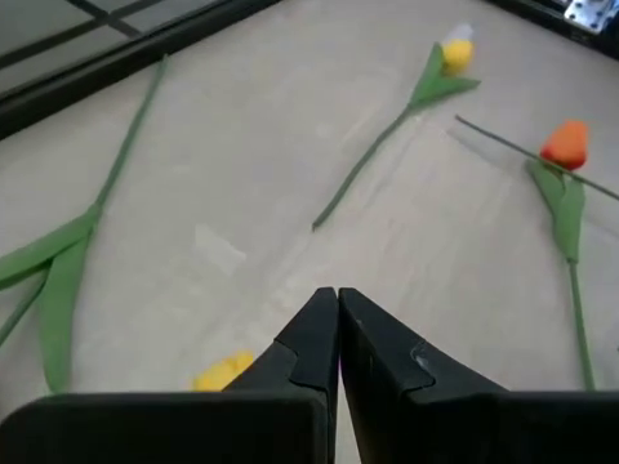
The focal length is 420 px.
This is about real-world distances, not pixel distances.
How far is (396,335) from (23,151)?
0.988 ft

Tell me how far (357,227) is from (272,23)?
10.71 inches

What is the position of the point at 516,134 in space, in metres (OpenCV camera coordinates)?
(0.202, -0.095, 0.412)

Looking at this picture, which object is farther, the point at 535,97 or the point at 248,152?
the point at 535,97

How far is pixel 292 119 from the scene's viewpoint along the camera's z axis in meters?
0.36

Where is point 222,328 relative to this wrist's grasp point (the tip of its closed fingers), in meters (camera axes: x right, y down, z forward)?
(-0.056, 0.034, 0.125)

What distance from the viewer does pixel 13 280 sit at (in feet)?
0.73

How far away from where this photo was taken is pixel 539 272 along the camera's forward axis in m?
0.31

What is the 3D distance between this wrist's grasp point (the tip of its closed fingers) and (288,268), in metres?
0.16

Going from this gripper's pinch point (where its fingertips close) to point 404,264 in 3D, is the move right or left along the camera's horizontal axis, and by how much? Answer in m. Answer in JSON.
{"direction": "right", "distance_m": 0.058}

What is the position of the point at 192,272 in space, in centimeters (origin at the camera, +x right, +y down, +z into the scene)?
(-7.1, 2.5, 25.1)

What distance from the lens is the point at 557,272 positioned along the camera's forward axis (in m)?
0.31

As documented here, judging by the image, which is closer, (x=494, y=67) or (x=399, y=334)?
(x=399, y=334)

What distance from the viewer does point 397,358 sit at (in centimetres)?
6.8

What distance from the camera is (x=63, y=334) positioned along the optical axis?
21.2 centimetres

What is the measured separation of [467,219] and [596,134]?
23.2 centimetres

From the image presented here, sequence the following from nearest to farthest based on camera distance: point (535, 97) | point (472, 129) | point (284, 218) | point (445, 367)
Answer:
1. point (445, 367)
2. point (284, 218)
3. point (472, 129)
4. point (535, 97)

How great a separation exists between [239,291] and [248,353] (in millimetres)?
39

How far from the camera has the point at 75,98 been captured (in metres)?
0.31

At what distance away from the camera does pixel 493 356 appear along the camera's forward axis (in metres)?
0.26

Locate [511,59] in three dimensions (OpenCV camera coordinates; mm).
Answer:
(241, -206, 505)

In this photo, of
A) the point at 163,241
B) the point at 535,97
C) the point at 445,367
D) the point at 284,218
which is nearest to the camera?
the point at 445,367

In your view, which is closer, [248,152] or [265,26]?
[248,152]

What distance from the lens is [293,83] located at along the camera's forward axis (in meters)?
0.39

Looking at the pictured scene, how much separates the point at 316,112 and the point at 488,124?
0.569 feet

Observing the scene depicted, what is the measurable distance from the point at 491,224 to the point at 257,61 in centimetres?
25.8

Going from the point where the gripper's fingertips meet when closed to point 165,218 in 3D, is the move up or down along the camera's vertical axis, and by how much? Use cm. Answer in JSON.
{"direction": "up", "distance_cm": 2.9}
